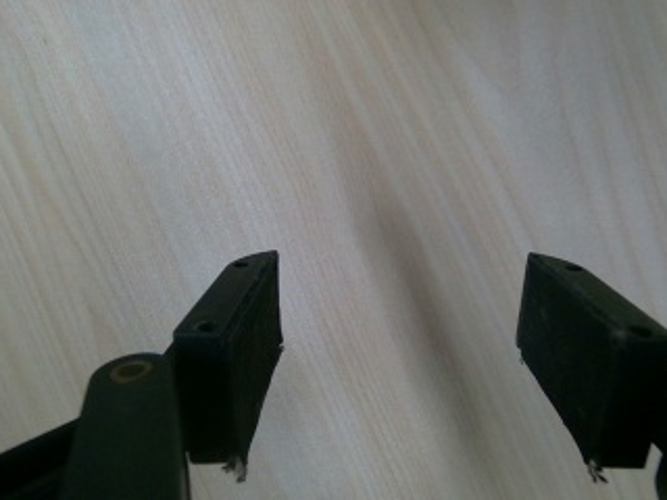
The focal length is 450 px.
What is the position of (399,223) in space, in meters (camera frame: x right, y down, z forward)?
(0.023, -0.009, 0.159)

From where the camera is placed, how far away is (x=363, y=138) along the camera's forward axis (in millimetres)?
157

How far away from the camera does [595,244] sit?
0.499ft

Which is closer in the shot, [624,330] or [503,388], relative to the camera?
[624,330]

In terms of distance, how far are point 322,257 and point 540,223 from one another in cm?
7.7

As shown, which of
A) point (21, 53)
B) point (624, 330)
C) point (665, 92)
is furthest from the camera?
point (21, 53)

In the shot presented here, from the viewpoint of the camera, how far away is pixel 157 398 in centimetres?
6.2

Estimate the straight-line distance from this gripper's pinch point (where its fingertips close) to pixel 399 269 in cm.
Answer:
4.9

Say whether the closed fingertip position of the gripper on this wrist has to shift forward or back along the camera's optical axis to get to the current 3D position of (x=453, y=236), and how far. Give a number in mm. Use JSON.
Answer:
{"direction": "forward", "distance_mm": 45}

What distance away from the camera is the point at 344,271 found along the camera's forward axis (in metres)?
0.163

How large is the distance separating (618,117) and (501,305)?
0.074m

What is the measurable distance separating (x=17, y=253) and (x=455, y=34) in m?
0.178

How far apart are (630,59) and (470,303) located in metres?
0.097

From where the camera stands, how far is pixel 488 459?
16.4 centimetres

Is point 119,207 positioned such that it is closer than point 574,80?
No

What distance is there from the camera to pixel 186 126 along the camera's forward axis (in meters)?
0.163

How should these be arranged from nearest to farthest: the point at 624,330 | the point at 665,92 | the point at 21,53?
the point at 624,330, the point at 665,92, the point at 21,53

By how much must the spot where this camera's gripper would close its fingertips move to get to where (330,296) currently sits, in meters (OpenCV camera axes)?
(-0.015, 0.010, 0.052)

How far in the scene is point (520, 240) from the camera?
15.5 centimetres

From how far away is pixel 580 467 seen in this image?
6.32 inches

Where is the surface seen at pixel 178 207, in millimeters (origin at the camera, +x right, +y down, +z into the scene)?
(-56, -15, 167)

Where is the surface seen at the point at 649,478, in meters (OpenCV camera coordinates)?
(0.115, 0.083, 0.158)

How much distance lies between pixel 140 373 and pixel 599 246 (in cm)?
14.8

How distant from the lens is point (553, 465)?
0.162 meters

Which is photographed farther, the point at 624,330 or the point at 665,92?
the point at 665,92

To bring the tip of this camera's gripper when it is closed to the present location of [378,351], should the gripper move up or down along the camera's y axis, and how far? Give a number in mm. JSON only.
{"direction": "down", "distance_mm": 30}

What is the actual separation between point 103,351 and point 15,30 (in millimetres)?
120
